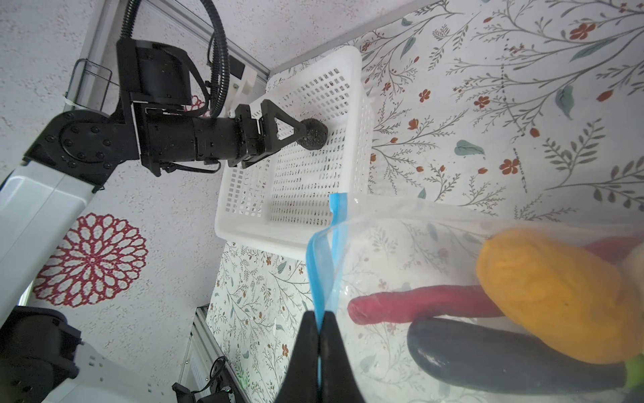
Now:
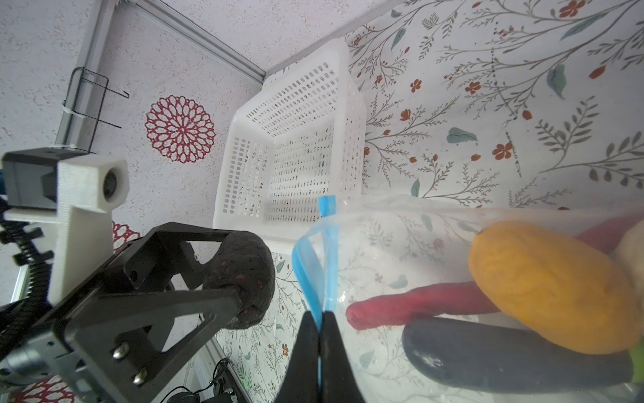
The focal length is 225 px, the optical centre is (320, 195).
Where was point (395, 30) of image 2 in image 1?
[405, 38]
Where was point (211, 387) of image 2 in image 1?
[208, 386]
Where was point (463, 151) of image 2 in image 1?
[470, 164]
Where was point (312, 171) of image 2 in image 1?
[316, 174]
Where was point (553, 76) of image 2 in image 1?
[561, 96]
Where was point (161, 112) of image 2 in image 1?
hidden
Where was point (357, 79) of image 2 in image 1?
[365, 85]
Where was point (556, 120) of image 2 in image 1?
[563, 139]
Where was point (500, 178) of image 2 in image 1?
[506, 192]
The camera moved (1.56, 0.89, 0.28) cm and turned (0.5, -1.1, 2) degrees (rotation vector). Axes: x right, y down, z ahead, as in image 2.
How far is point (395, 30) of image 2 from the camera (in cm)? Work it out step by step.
In image 1: (405, 38)
Lens distortion: small, but non-square pixels can throw off triangulation
Estimated depth ≈ 35.6 cm
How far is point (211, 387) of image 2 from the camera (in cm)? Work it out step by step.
In image 1: (208, 386)
Lens distortion: small, but non-square pixels can throw off triangulation
Estimated depth ≈ 53.8 cm
